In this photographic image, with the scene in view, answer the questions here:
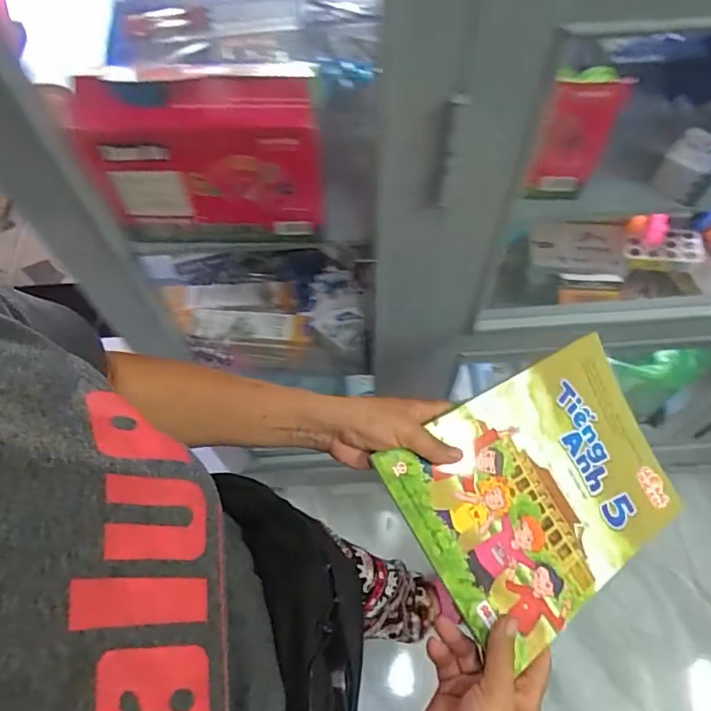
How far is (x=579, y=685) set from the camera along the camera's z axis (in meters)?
1.155

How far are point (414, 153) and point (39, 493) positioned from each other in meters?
0.345

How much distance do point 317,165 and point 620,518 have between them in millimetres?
431

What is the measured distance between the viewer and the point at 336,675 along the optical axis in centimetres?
39.6

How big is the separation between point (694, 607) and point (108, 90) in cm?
146.6

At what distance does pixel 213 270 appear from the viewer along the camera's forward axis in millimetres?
812

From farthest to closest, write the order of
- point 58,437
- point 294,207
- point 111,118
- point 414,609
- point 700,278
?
point 414,609 → point 700,278 → point 294,207 → point 111,118 → point 58,437

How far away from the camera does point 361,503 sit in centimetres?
140.1

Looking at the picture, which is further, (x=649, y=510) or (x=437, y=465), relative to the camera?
(x=649, y=510)

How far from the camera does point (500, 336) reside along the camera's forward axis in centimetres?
69.9

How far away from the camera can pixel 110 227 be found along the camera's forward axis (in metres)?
0.498

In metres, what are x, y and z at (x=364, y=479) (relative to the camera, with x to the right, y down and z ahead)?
(0.021, 0.283, 1.239)

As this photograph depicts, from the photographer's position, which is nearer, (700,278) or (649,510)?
(649,510)

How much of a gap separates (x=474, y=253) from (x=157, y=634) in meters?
0.402

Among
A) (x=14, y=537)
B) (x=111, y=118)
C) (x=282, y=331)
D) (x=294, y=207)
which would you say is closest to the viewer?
(x=14, y=537)

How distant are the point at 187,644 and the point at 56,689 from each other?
0.062 meters

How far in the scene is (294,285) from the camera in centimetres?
80.1

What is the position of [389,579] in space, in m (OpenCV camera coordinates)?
(0.049, 0.328, 0.792)

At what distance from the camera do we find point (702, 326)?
2.292ft

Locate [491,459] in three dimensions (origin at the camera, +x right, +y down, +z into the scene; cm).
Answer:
(12.4, 9.4, 49.1)

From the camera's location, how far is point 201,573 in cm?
27.9

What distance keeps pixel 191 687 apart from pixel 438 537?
24.3 cm

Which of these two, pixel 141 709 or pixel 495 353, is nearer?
pixel 141 709
